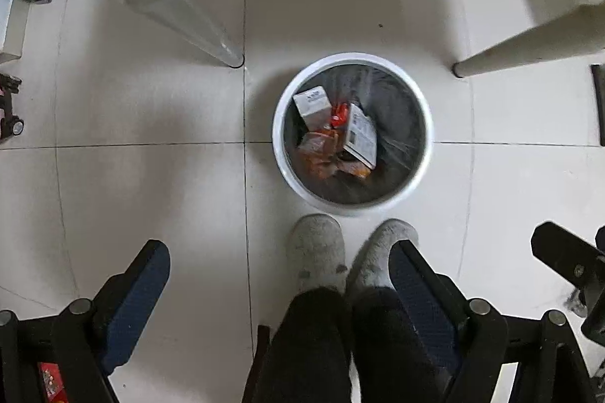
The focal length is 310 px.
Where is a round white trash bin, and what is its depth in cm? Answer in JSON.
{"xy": [418, 112], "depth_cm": 44.4}
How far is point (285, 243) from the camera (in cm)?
73.4
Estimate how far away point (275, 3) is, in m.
0.691
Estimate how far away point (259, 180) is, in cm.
72.5
